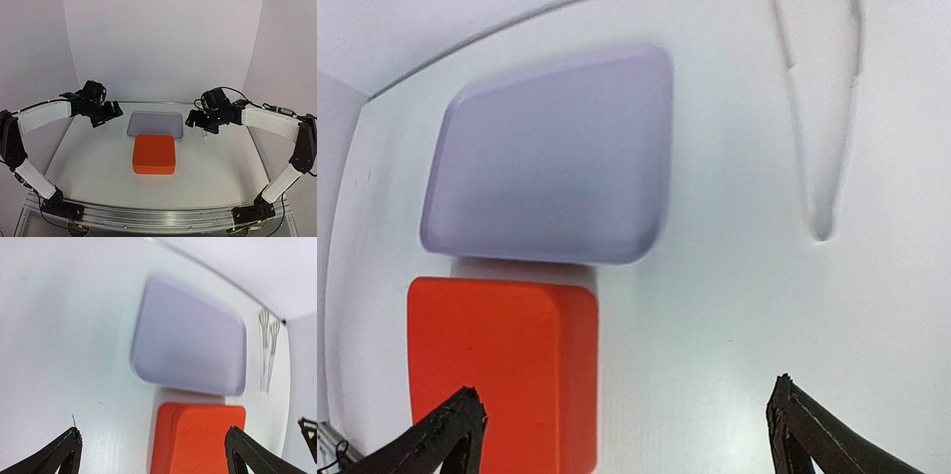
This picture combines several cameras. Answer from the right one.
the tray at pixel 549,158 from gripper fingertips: 276 millimetres.
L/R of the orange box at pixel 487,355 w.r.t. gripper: Left.
